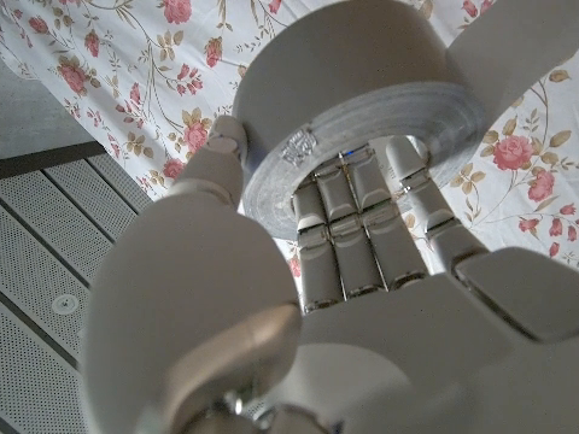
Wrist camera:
(1) Guess how far point x=105, y=18 is from the lens.
Solution: 56 centimeters
(2) Is point x=63, y=151 out past 300 centimeters from the camera? (Y/N)
Solution: N
(3) Point x=325, y=59 to point x=63, y=151, how far?
Solution: 163 centimeters
(4) As seen in the photo, which lies farther from the camera: point x=325, y=59 or point x=74, y=322?
Solution: point x=74, y=322
(5) Tell me the distance from the camera to point x=475, y=110.
Solution: 10 centimeters
